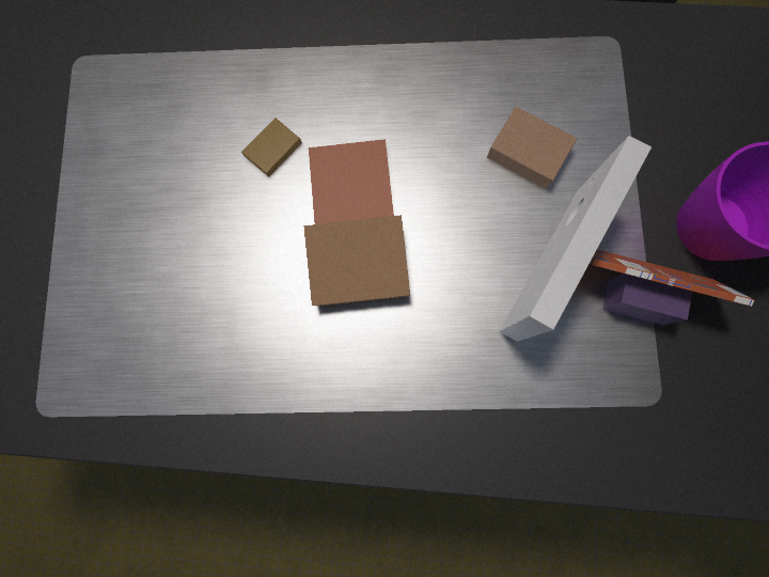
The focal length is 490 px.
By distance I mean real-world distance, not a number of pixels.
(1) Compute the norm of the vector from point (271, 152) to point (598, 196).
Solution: 34.3 centimetres
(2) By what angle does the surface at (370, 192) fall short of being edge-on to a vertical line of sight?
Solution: 90°
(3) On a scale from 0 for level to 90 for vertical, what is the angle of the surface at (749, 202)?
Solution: 78°
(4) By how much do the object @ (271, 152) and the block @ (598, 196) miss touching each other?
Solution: 29.5 centimetres
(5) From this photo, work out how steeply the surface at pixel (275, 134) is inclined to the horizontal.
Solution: 0°
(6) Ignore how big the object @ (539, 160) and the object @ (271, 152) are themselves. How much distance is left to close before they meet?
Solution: 20.9 centimetres
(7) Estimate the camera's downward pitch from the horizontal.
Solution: 79°
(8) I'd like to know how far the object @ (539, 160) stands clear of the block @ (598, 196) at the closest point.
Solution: 3.0 centimetres
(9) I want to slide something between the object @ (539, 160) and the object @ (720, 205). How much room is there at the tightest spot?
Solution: 12.7 centimetres
